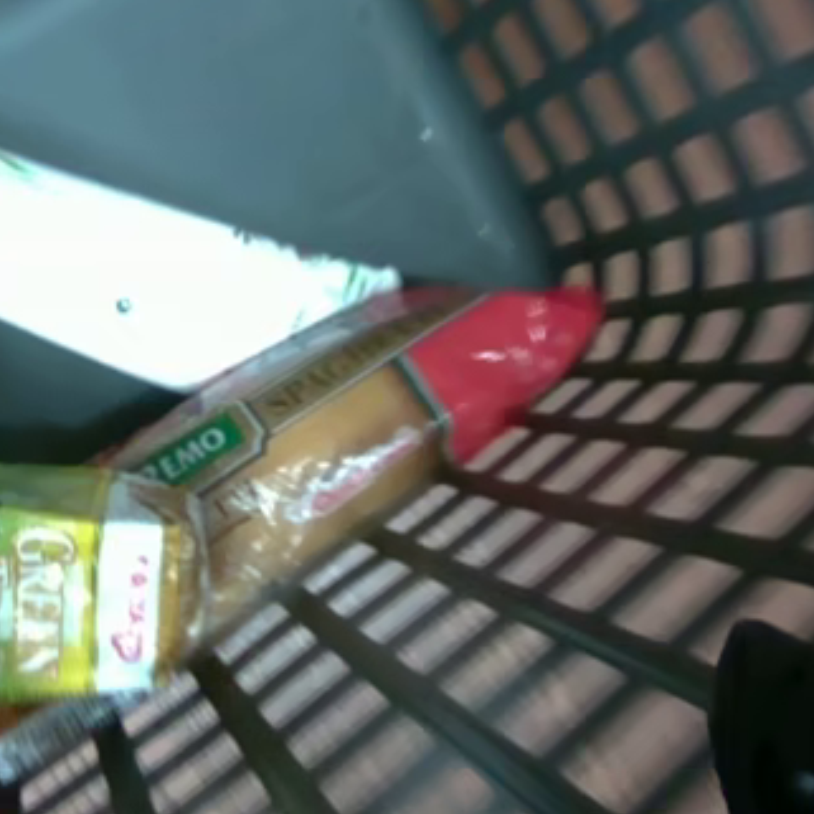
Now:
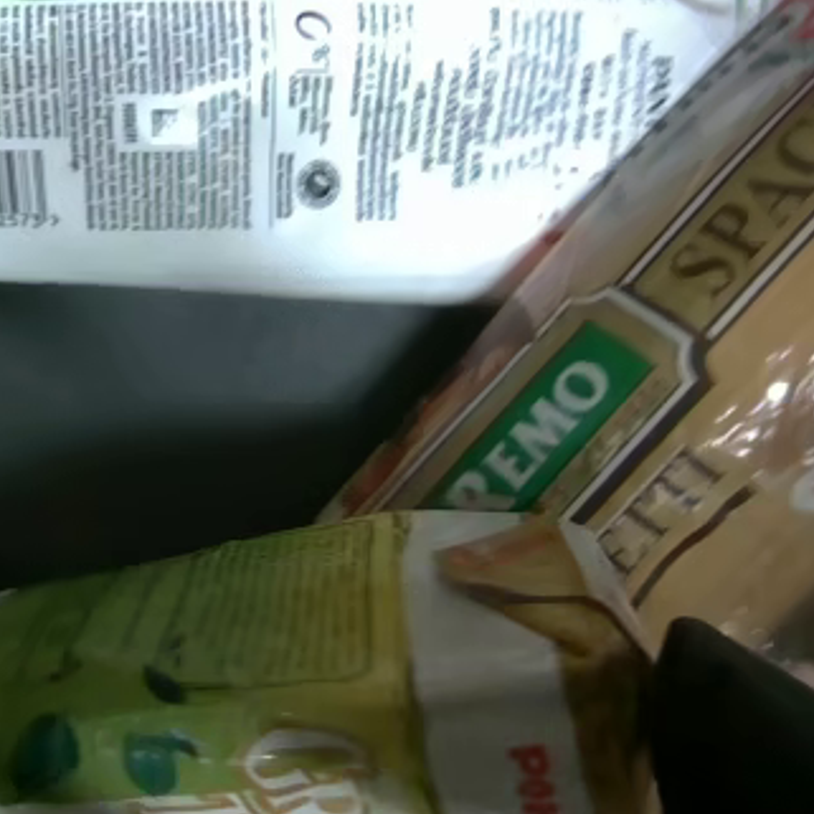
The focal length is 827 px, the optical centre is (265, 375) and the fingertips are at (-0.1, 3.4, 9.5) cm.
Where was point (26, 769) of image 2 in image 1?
out of view
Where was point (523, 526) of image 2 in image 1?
[164, 485]
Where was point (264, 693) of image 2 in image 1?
[38, 513]
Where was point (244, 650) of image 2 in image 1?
[31, 497]
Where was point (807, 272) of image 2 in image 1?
[316, 418]
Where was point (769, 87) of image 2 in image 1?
[335, 336]
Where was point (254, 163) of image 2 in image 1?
[99, 287]
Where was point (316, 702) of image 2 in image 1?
[59, 522]
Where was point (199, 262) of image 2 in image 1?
[52, 324]
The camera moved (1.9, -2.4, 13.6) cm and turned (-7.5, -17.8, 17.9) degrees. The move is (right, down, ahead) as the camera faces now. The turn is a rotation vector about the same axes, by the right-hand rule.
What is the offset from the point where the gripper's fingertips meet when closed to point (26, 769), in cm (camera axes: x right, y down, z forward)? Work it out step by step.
Match in image 1: out of view, so can't triangulate
Depth by eye ≈ 10.2 cm
Right of the camera = (x - centre x) × depth / focal length = (26 - 265) × 10.2 / 827 = -2.9 cm
Down from the camera = (y - centre y) × depth / focal length = (769 - 375) × 10.2 / 827 = 4.9 cm
Offset = (right, down, depth) - fingertips = (-2.9, 4.9, 10.2) - (-0.1, 3.4, 9.5) = (-2.8, 1.5, 0.7) cm
Between the fingers? maybe
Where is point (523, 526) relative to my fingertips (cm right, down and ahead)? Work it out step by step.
Match in image 1: (164, 485)
Lens distortion: small
Without the rotation = (164, 485) rotated by (7.5, 17.8, -17.9) degrees = (441, 363)
Shift in y = 363 - 526 = -163 px
Pixels from centre = 363 - 375 = -12 px
Depth = (focal length × move down - pixels from centre × move ahead) / shift = (827 × (-2.4) - (-12) × 13.6) / (-163) = (-1984.8 - (-163.2)) / (-163) = -1821.6 / (-163) = 11.2 cm
Right of the camera = (x - centre x) × depth / focal length = (523 - 265) × 11.2 / 827 = 3.5 cm
Down from the camera = (y - centre y) × depth / focal length = (526 - 375) × 11.2 / 827 = 2.0 cm
Offset = (right, down, depth) - fingertips = (3.5, 2.0, 11.2) - (-0.1, 3.4, 9.5) = (3.6, -1.4, 1.7) cm
Between the fingers? no
